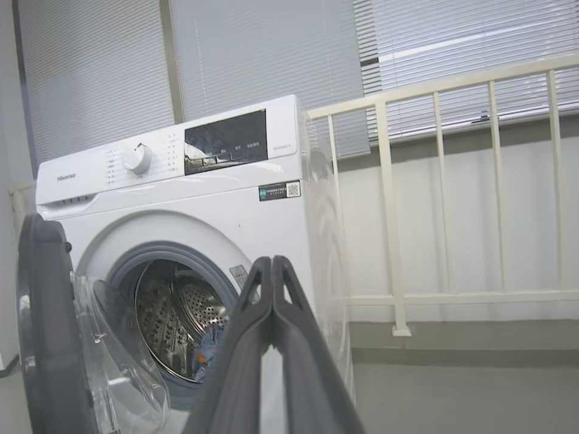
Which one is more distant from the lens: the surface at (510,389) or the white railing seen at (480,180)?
The farther one is the white railing seen at (480,180).
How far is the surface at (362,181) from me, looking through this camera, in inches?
The depth is 45.8 in.
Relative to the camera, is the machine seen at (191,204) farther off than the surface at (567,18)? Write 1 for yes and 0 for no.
0
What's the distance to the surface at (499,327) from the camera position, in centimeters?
Roughly 114.7 cm.
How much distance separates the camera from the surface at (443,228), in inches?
It's about 44.7 in away.
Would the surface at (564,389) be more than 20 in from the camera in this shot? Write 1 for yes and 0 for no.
1
